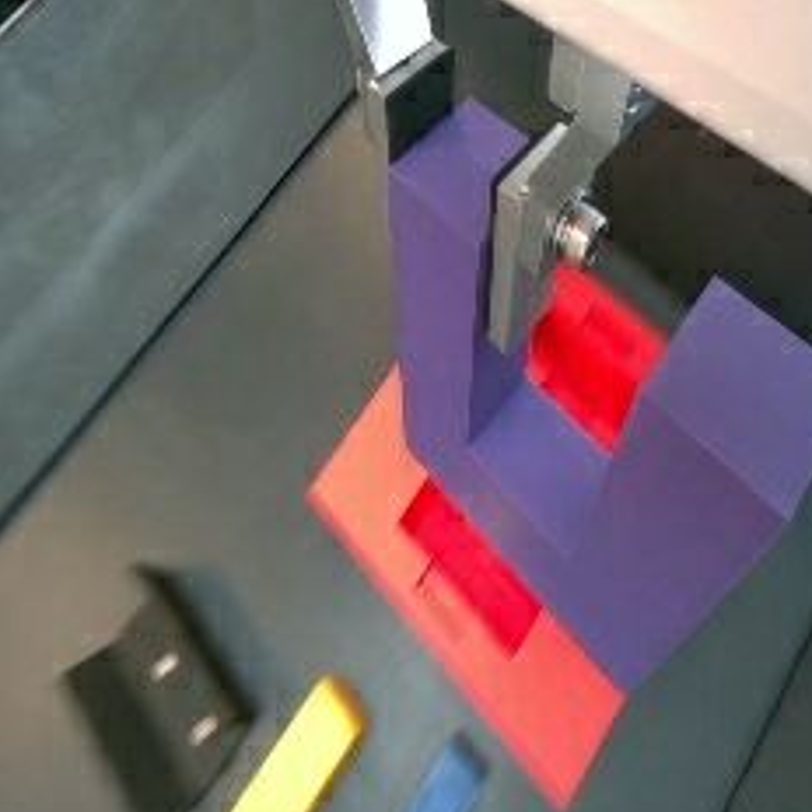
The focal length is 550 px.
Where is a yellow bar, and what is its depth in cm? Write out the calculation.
Position in the image: (323, 733)
Edge pixels: (275, 752), (328, 786)
Size in pixels = √((328 − 275)² + (786 − 752)²) = 63 px
Actual size ≈ 4.0 cm
Depth = focal length × actual size / size in pixels = 550 × 4.0 / 63 = 34.9 cm
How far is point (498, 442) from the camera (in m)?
0.168
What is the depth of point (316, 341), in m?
0.498
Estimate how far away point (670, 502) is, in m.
0.109
